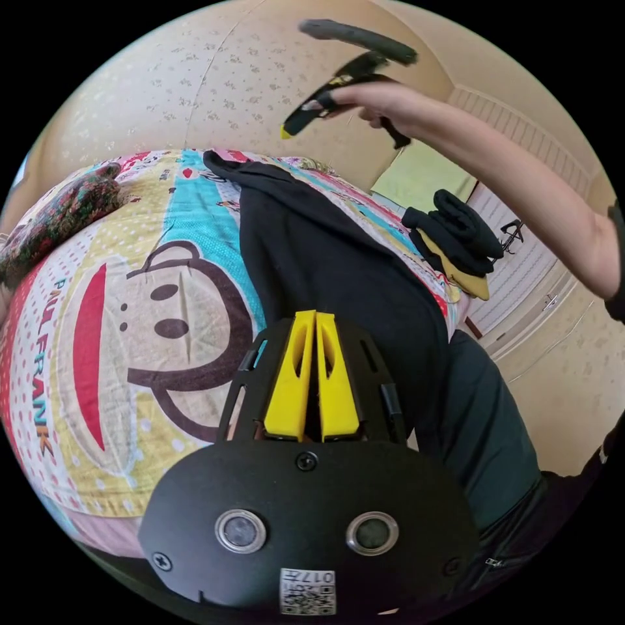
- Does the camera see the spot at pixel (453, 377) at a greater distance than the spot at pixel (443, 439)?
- Yes.
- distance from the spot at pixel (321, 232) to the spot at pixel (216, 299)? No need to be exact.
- 21 cm.
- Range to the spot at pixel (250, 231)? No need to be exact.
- 22 cm.
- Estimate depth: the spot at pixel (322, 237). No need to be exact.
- 27 cm.
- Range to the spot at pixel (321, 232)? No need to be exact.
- 28 cm.
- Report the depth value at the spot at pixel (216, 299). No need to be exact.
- 14 cm.
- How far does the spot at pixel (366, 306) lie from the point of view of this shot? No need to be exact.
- 21 cm.
